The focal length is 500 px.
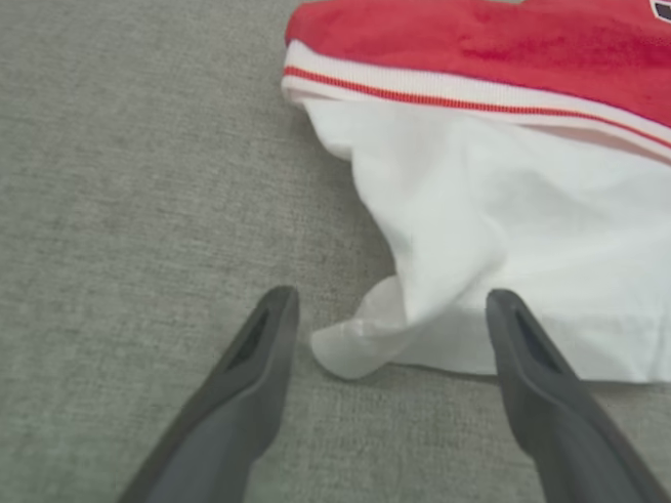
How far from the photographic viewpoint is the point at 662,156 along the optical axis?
13.5 centimetres

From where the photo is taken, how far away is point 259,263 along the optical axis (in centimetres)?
13.0

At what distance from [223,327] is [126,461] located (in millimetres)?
33

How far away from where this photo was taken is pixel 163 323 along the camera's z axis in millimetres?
118

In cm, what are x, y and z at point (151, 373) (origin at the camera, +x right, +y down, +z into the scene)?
(-3.9, 2.6, 11.2)

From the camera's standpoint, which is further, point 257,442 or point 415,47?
point 415,47

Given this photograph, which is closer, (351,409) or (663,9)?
(351,409)

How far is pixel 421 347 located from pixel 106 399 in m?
0.067

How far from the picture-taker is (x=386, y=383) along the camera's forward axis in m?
0.114

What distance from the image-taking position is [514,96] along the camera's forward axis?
0.475 ft

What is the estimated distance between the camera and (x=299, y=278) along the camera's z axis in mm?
128

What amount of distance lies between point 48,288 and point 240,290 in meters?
0.041

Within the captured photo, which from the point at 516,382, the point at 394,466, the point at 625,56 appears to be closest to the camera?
the point at 516,382

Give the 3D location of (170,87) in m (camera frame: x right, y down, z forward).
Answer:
(-0.051, -0.051, 0.168)

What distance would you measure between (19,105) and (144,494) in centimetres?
13.3

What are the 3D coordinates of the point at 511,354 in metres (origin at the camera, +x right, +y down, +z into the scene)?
(0.030, 0.018, 0.083)

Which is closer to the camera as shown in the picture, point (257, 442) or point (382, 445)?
point (257, 442)

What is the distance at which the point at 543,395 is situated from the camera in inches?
2.88

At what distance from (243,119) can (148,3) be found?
7.6cm

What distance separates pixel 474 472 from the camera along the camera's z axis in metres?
0.104

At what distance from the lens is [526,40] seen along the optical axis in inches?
6.28

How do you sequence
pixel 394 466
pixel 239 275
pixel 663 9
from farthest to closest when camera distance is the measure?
1. pixel 663 9
2. pixel 239 275
3. pixel 394 466

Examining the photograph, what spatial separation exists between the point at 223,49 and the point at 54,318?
0.111 meters
